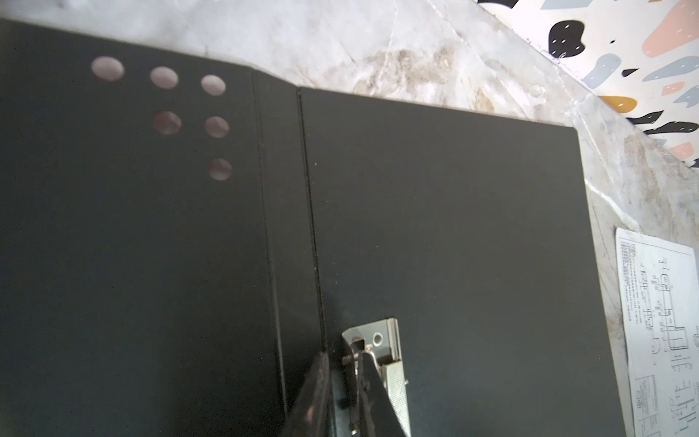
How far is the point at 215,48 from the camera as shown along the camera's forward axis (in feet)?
0.327

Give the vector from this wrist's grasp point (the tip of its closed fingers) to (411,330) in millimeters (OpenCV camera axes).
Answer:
(33, -5, 23)

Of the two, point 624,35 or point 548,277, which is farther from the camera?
point 624,35

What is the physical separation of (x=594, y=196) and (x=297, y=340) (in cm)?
28.2

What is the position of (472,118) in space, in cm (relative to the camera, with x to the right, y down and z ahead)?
(8.5, -6.9, 16.2)

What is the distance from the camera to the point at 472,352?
132 millimetres

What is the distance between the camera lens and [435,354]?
122 millimetres

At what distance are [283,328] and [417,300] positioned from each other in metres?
0.066

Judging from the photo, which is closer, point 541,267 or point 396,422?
point 396,422

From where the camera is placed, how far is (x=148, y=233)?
0.080 meters

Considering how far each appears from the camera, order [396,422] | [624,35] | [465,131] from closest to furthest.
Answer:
[396,422] → [465,131] → [624,35]

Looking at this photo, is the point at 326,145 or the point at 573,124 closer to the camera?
the point at 326,145

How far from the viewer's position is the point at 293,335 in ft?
0.308

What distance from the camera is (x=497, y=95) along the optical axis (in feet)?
0.588

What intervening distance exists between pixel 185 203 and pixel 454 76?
0.173 meters

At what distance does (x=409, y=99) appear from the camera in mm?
142

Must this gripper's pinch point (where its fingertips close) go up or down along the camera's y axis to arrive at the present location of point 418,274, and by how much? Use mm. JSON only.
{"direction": "up", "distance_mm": 29}

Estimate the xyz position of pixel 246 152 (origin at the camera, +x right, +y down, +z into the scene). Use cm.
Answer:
(-3.8, -2.8, 9.7)

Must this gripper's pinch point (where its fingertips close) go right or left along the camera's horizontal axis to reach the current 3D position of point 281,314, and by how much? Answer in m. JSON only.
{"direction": "left", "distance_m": 0.023}

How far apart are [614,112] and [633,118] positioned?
0.339ft

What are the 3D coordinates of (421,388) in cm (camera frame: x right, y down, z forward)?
(3.7, 7.0, 11.5)

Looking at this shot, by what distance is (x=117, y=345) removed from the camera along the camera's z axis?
0.073m

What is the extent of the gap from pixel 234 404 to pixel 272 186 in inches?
2.90

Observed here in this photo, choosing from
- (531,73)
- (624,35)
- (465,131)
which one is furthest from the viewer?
(624,35)

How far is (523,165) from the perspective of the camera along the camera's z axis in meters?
0.178

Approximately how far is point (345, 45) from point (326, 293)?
0.118m

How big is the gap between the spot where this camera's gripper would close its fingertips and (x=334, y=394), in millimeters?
11
